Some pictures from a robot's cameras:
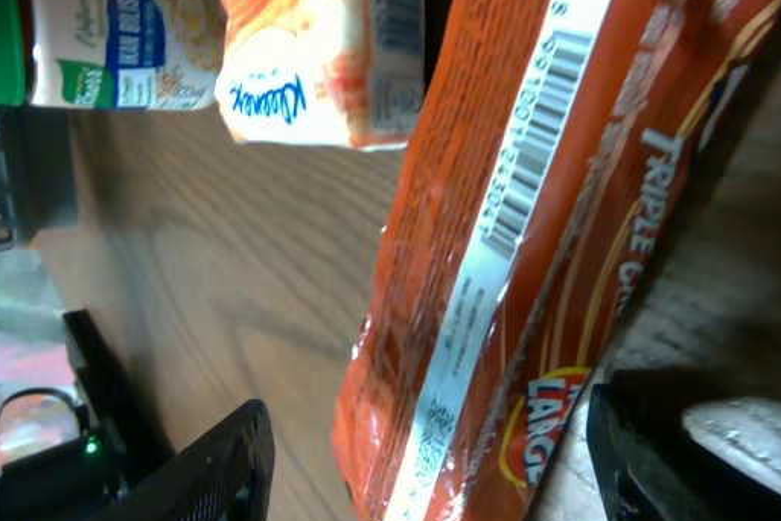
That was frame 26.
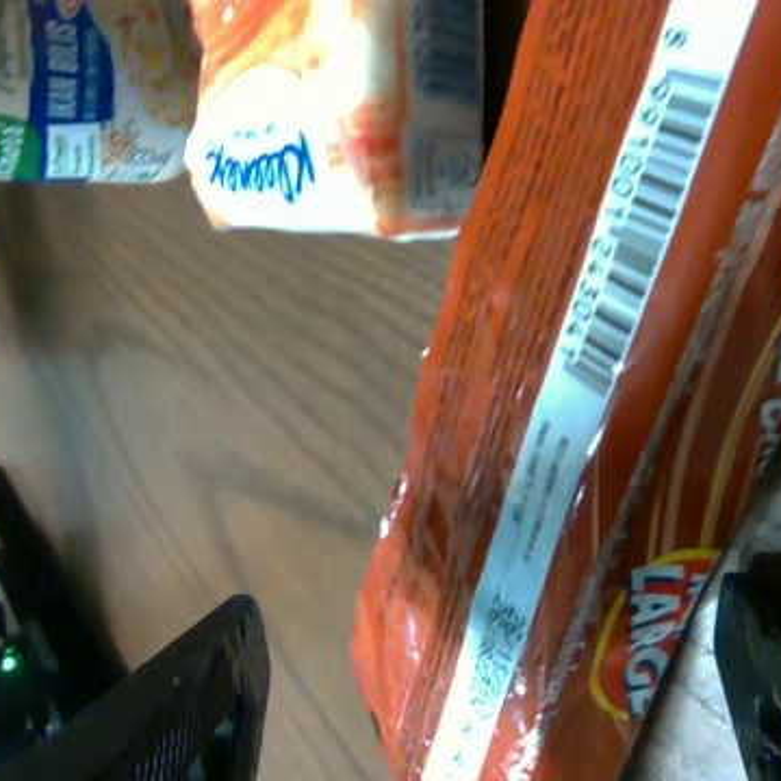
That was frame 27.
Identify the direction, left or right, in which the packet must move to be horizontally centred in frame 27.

Left

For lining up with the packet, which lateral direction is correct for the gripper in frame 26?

Right

